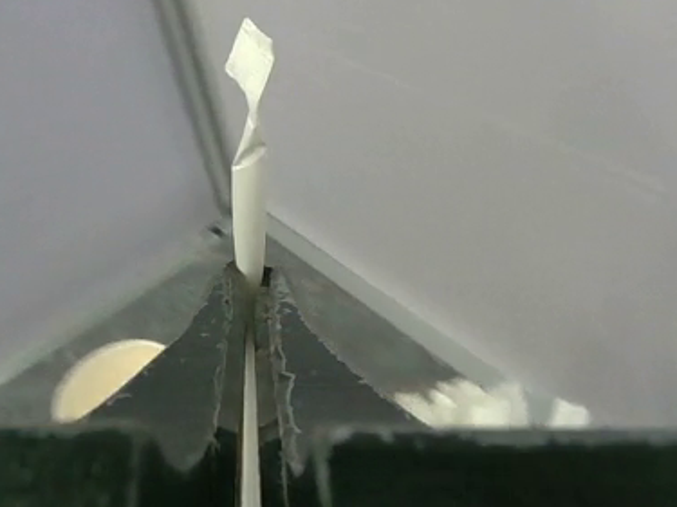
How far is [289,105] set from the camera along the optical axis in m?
0.704

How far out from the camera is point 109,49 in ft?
2.403

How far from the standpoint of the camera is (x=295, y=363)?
9.8cm

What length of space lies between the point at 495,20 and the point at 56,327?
0.575 metres

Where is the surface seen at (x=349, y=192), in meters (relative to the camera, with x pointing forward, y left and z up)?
(0.706, -0.008, 0.056)

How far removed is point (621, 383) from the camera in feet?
1.825

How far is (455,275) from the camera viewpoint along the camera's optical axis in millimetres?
643

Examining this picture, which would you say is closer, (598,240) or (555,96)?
(555,96)

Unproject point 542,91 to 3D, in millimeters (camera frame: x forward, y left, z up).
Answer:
(465, -118, 96)

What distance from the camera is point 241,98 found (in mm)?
781

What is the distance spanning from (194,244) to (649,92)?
1.855 feet

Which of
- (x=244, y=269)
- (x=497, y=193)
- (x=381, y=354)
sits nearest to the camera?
(x=244, y=269)

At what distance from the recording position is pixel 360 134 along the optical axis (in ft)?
2.101

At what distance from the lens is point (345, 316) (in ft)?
2.409

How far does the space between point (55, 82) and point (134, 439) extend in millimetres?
745

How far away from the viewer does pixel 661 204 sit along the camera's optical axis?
44.6cm

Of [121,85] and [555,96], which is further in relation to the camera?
[121,85]

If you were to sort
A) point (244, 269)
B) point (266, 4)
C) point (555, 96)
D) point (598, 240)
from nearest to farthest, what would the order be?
1. point (244, 269)
2. point (555, 96)
3. point (598, 240)
4. point (266, 4)

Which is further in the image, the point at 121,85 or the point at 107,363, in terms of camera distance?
the point at 121,85

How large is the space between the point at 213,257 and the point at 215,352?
0.732m

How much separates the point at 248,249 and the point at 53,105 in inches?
25.74

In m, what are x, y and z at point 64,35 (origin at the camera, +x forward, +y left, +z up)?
(0.696, 0.257, 0.204)

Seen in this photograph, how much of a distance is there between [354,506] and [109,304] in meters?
0.796
